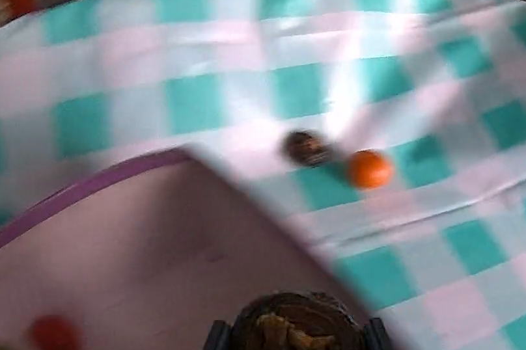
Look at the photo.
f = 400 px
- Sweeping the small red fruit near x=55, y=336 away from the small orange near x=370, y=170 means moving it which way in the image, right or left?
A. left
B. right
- A
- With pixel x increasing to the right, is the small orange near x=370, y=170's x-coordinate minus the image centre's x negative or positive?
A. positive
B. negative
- A
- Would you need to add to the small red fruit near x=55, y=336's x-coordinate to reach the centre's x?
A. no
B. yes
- B
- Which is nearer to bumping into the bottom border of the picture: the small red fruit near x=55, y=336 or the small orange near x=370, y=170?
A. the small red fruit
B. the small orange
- A
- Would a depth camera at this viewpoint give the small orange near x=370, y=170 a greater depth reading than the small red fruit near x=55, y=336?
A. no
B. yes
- B
